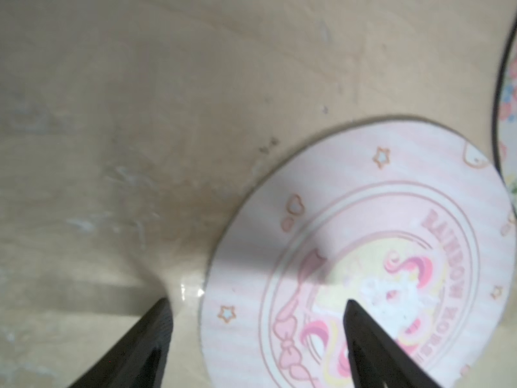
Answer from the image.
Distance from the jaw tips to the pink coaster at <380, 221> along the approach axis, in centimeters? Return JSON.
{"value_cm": 1.8}

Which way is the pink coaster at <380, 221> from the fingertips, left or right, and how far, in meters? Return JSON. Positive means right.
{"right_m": 0.050}

